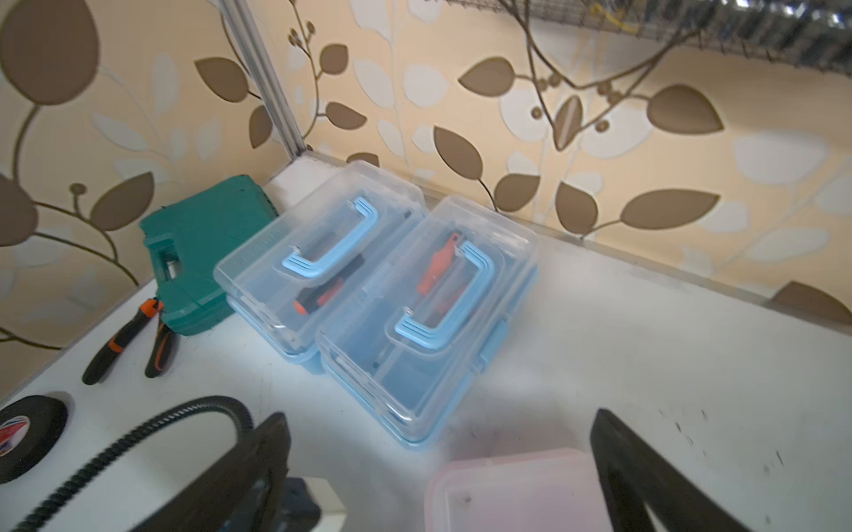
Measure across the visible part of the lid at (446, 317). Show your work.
Actual size ≈ 14.7 cm
Edges: (386, 259), (480, 349)
Size in the image = √((480 − 386)² + (349 − 259)²) = 130 px
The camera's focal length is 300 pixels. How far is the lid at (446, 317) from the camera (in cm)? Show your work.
Distance from the camera = focal length × actual size / size in the image = 300 × 14.7 / 130 = 33.9 cm
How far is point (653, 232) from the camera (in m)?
0.464
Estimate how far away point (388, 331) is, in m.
0.319
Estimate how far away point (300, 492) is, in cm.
15.2
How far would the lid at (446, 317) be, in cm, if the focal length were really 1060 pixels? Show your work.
Distance from the camera = focal length × actual size / size in the image = 1060 × 14.7 / 130 = 119.9 cm
